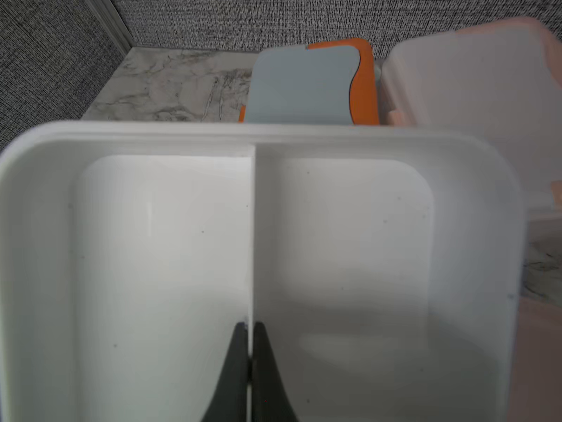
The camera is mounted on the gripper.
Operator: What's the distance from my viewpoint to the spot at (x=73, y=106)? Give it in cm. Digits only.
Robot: 56.4
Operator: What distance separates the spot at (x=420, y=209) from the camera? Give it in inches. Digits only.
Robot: 4.3
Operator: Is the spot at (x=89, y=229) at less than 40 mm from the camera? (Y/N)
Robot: N
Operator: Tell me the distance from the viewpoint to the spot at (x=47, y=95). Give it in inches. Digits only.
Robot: 20.0
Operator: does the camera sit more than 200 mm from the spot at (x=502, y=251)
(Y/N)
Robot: N
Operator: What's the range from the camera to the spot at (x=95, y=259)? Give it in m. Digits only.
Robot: 0.087
